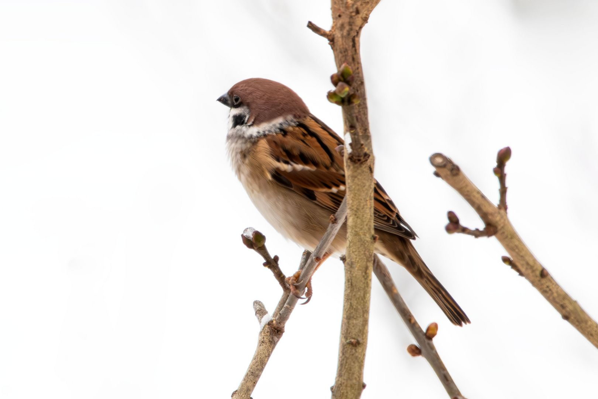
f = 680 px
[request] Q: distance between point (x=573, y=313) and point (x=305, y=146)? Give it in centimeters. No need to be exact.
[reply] Roughly 13 cm
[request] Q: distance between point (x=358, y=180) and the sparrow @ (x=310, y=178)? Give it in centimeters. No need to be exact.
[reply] Roughly 10 cm
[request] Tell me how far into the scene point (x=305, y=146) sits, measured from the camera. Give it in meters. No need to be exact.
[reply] Roughly 0.26 m
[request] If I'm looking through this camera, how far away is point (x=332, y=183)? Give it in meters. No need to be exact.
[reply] Roughly 0.25 m
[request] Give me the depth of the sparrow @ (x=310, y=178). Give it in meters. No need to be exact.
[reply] Roughly 0.25 m
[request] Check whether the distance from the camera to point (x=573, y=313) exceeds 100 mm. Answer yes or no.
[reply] Yes
